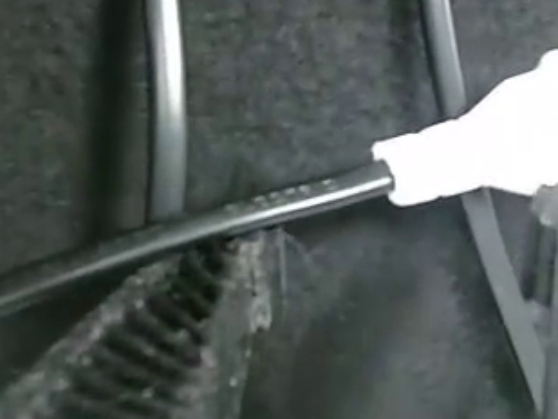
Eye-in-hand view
[INFO] the loose plug near (531,147) range from camera: 12.7 centimeters.
[INFO] distance from point (356,9) to the loose plug near (531,147): 3.6 centimeters.
[INFO] point (206,306) z distance from camera: 10.7 centimeters.
